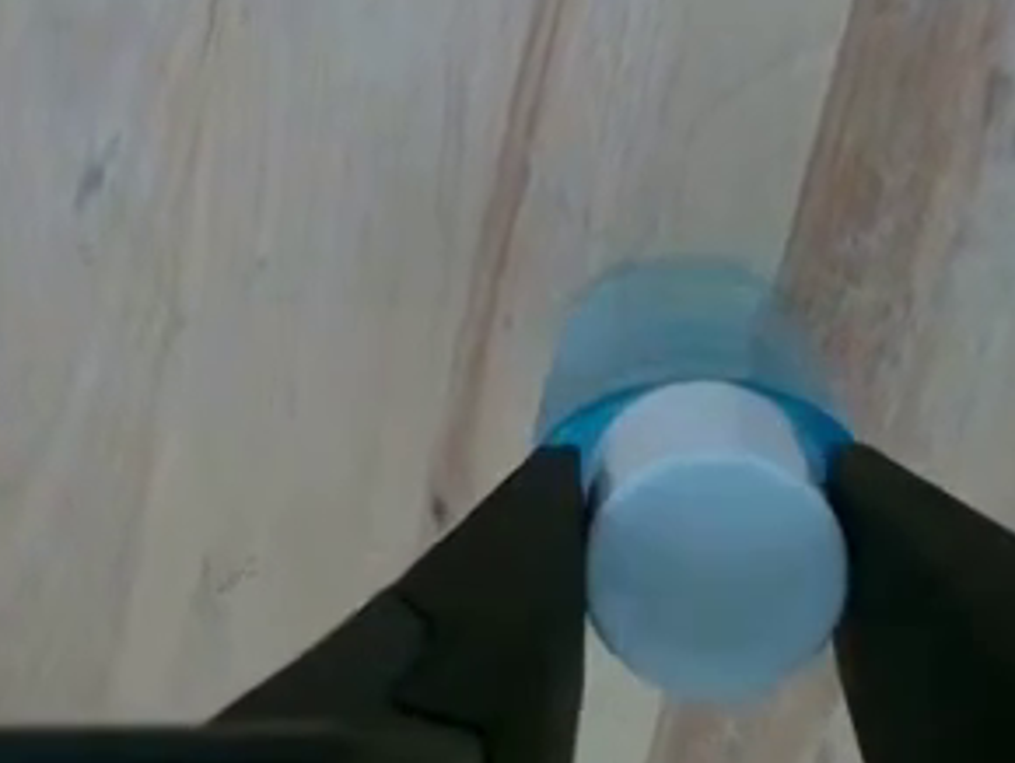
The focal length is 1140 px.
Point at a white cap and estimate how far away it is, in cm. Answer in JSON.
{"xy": [715, 544], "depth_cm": 9.6}
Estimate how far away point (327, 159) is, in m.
0.176
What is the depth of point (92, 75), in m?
0.174
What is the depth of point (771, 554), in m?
0.096
